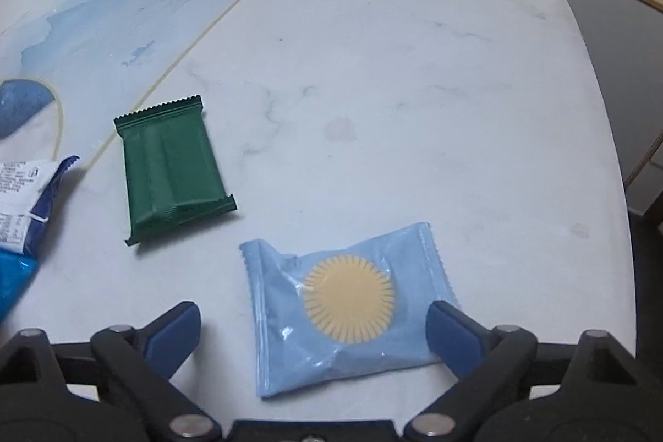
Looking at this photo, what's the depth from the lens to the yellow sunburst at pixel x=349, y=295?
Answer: It's 15.0 cm away.
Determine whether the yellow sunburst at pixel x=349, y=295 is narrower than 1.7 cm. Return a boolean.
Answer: False
